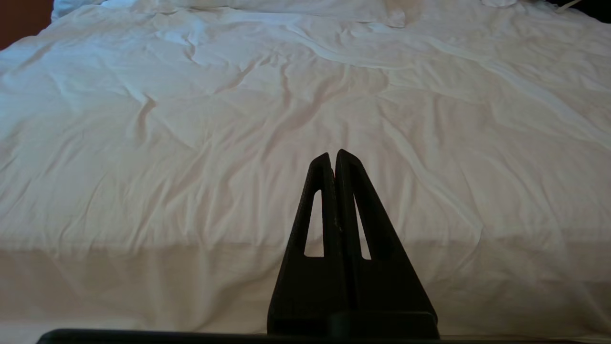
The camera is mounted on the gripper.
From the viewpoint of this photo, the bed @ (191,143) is 46.9 centimeters away.
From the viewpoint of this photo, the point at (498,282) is 38.6 centimeters away.
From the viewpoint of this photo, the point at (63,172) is 43.4 centimeters away.
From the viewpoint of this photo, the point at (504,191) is 38.7 centimeters away.
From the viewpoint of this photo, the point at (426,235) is 36.9 centimeters away.
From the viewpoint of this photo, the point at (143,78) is 63.8 centimeters away.
